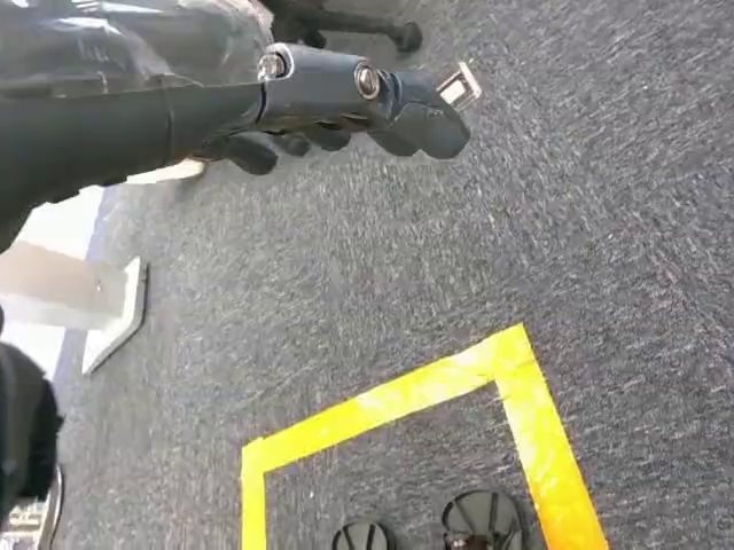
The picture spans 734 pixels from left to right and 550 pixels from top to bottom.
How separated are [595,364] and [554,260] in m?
0.13

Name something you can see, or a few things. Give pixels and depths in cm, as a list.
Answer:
- grey speckled carpet [532,229]: 63.6 cm

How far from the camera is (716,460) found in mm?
443

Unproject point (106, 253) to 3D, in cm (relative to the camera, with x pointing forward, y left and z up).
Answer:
(163.2, 89.7, 7.3)

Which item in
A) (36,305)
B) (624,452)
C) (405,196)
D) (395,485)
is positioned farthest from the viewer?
(36,305)

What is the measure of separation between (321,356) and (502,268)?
0.33 metres

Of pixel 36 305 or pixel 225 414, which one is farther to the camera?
pixel 36 305

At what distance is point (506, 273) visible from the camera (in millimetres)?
639

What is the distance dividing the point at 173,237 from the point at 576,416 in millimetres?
1123

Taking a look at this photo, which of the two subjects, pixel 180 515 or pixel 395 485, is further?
pixel 180 515

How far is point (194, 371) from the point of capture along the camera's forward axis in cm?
103.6

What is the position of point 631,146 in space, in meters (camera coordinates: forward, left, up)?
(0.589, -0.308, 0.151)

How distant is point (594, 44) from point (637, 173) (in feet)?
0.69

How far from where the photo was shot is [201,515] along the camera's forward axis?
867 millimetres

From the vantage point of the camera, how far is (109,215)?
1.74 m

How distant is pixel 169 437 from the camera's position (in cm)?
101.4

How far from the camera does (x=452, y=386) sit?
635mm

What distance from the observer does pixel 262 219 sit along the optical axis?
1054 mm
